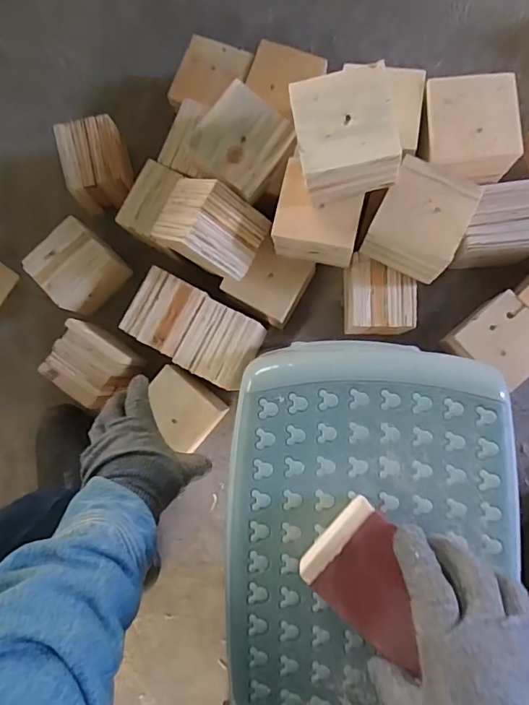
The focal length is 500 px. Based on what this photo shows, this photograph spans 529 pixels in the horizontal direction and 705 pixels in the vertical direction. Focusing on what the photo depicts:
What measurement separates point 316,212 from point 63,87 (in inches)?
20.75

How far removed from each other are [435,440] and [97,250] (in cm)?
50.0

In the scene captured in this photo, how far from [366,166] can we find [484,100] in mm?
177

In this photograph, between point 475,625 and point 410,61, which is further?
point 410,61

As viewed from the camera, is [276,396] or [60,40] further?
[60,40]

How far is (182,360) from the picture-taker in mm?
627

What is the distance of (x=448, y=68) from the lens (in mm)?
706

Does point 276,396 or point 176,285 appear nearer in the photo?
point 276,396

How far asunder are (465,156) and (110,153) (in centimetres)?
45.1

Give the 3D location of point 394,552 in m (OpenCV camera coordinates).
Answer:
(0.088, 0.137, 0.338)

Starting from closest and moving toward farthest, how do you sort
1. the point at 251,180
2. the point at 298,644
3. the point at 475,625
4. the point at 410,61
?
the point at 475,625 → the point at 298,644 → the point at 251,180 → the point at 410,61

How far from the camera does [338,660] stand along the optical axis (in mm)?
375

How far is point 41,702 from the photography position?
0.897 feet

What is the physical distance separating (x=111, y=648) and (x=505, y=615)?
25.2 cm

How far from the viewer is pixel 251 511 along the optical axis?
0.390 meters

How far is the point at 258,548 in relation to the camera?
1.271ft

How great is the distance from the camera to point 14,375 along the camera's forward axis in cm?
76.5

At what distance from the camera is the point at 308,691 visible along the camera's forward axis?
375 mm

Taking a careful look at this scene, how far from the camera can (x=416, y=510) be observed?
1.244ft

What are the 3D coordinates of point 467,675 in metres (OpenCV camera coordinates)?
(0.110, 0.175, 0.269)

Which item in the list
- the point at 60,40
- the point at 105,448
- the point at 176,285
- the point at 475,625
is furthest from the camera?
the point at 60,40

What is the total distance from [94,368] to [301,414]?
0.349m

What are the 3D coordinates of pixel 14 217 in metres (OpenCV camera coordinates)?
(-0.406, -0.220, 0.805)
